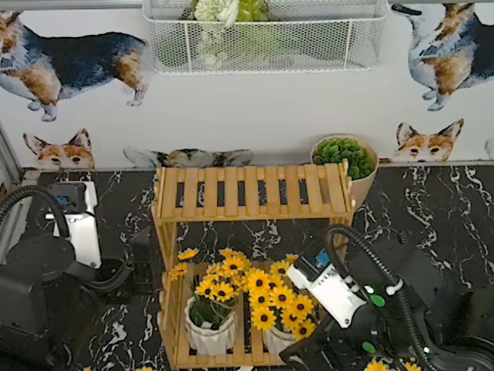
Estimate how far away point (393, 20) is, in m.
1.007
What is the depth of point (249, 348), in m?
0.939
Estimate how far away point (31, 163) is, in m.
1.257
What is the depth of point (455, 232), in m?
1.129
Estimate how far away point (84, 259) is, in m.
0.577
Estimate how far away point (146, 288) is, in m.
0.620
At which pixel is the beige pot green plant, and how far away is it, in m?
(361, 158), 1.110 m
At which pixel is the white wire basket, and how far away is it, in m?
(341, 29), 0.870 m
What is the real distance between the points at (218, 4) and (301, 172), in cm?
29.2
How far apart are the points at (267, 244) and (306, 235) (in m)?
0.083
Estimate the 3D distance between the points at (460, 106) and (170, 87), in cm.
61.3
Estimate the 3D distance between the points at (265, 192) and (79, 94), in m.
0.525
